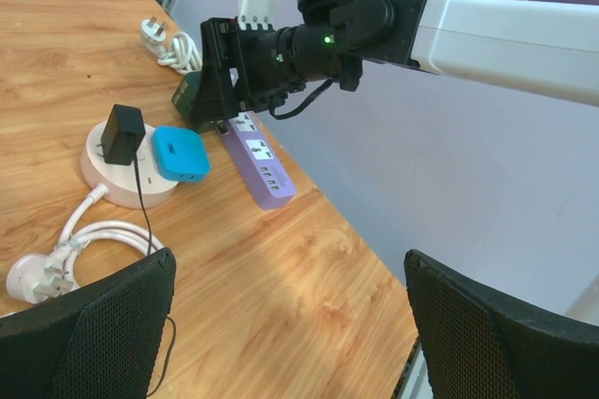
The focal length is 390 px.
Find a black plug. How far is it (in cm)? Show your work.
Location: (122, 136)
Edges: (111, 163), (134, 107)
Size in pixels = sqrt((134 - 111)^2 + (163 - 107)^2) = 61 px
True size: about 5.9 cm
Distance = focal length * true size / size in pixels = 390 * 5.9 / 61 = 37.7 cm
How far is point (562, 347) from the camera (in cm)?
6.3
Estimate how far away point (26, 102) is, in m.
0.394
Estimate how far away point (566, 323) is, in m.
0.081
